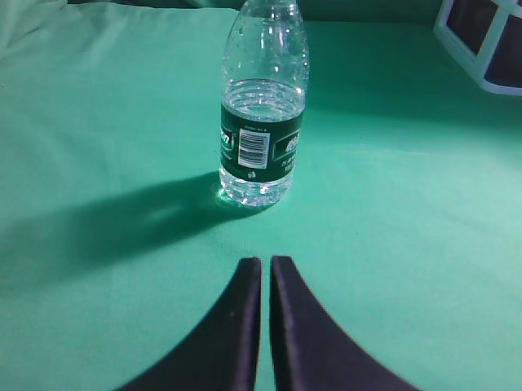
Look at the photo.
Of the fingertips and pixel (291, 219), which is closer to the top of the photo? Pixel (291, 219)
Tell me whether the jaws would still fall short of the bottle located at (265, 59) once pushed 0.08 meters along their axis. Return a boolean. True
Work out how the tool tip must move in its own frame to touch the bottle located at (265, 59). Left 0.001 meters, up 0.055 meters and forward 0.155 meters
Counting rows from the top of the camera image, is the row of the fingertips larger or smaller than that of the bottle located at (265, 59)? Larger
